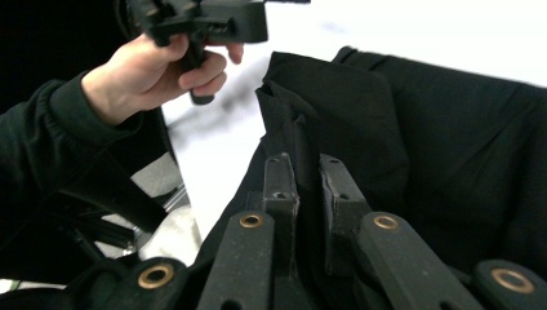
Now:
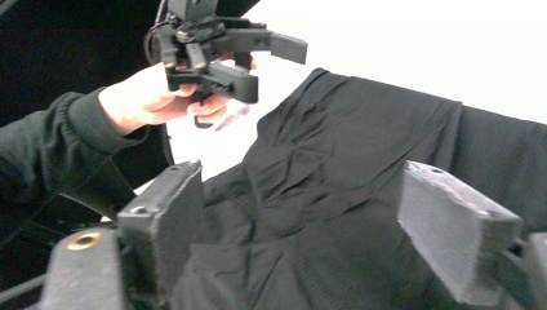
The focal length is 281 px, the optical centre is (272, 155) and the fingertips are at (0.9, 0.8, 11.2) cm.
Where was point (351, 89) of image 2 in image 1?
[393, 69]
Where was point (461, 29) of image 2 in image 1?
out of view
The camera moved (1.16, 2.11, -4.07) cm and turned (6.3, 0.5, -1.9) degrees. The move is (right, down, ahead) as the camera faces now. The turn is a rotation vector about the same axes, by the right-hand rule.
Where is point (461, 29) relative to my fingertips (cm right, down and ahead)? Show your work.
In image 1: out of view, so can't triangulate
Estimated depth ≈ 21.8 cm
Right of the camera ≈ 14.8 cm
Down from the camera ≈ -10.0 cm
Offset = (right, down, depth) - fingertips = (14.8, -10.0, 21.8) - (0.9, 0.8, 11.2) = (13.9, -10.8, 10.6) cm
Would closing now pinch that exact spot? no
